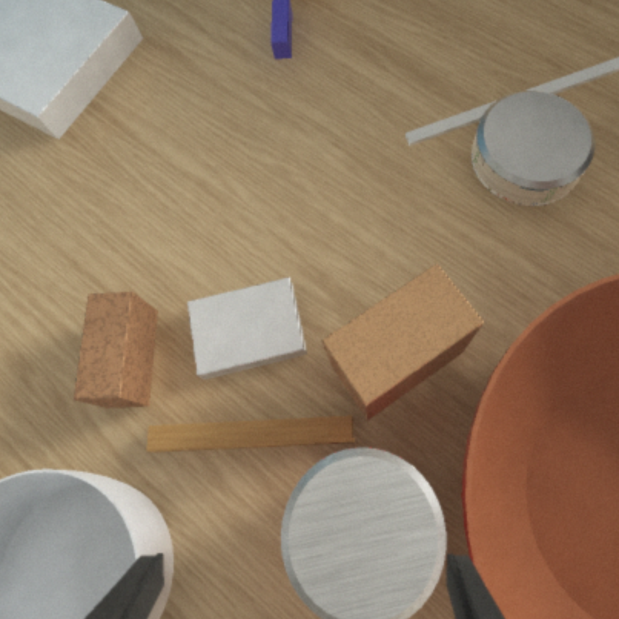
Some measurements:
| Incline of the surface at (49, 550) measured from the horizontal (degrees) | 0 degrees |
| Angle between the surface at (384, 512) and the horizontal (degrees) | 0 degrees |
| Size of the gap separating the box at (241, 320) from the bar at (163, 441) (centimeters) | 3cm |
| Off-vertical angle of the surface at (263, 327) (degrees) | 90 degrees |
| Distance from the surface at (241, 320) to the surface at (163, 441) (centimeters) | 9cm |
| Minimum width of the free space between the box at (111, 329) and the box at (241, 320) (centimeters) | 3cm |
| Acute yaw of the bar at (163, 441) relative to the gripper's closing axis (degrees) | 3 degrees |
